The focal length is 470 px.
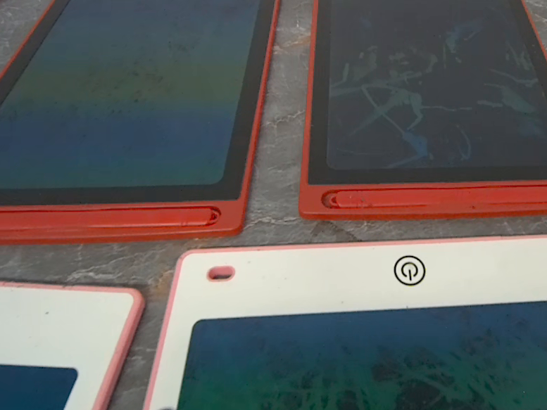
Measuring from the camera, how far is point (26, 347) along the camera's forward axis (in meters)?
0.20

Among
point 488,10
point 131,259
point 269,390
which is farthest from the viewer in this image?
point 488,10

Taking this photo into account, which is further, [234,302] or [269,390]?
[234,302]

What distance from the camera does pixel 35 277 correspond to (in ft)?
0.73

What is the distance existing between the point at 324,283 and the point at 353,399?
4.4 cm

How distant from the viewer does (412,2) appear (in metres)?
0.30

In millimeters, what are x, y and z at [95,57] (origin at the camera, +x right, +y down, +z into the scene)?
(-99, -82, 305)

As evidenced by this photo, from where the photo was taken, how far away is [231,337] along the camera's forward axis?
0.617 feet

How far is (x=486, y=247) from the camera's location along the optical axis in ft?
0.62

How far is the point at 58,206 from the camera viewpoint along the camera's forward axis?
0.787 ft

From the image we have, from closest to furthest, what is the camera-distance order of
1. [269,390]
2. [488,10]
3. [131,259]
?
[269,390], [131,259], [488,10]

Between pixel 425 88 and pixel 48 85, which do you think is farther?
pixel 48 85

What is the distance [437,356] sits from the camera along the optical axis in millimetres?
168

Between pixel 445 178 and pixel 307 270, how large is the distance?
0.08m

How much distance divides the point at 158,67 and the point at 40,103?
0.06 m

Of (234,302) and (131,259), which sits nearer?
(234,302)

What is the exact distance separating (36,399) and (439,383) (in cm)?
13.9

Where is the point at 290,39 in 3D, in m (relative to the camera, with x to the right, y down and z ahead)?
(0.013, -0.097, 0.295)

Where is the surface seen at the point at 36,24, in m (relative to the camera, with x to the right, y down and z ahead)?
(-0.142, -0.107, 0.334)

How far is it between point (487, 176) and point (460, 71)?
0.08 m

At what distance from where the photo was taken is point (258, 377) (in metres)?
0.18

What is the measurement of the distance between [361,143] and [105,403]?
145 millimetres

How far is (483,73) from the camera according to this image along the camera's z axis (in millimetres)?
252
